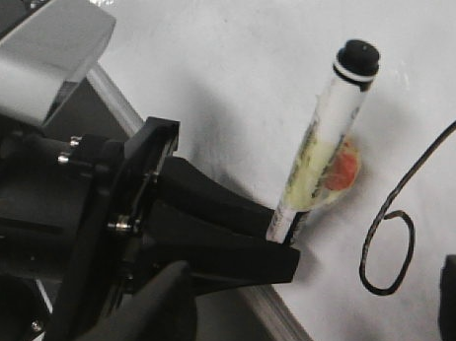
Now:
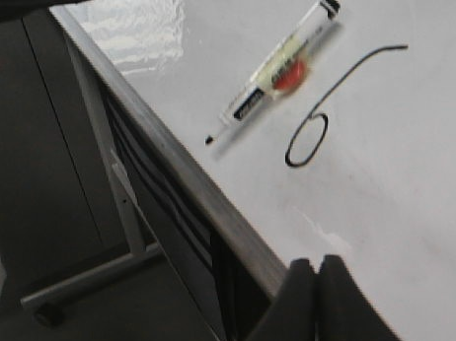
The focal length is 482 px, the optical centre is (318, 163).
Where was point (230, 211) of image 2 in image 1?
out of view
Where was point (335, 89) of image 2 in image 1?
[415, 173]
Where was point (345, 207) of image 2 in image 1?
out of view
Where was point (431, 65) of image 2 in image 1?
out of view
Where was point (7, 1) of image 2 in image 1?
moved
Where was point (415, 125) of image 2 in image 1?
out of view
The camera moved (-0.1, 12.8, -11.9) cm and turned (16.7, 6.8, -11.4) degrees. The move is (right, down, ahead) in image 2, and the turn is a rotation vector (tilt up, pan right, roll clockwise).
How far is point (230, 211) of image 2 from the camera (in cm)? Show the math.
In image 1: out of view, so can't triangulate
Depth by eye ≈ 33.9 cm
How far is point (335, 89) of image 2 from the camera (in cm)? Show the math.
In image 1: (415, 173)
Lens distortion: small
Without the rotation = (415, 173) rotated by (-16.7, -6.8, 11.4) degrees = (342, 331)
Shift in y = 331 - 89 = 242 px
Pixels from centre = 331 - 163 = 168 px
Depth = (focal length · move down - pixels from centre · move ahead) / shift = (482 · 12.8 - 168 · (-11.9)) / 242 = (6169.6 - (-1999.2)) / 242 = 8168.8 / 242 = 33.8 cm
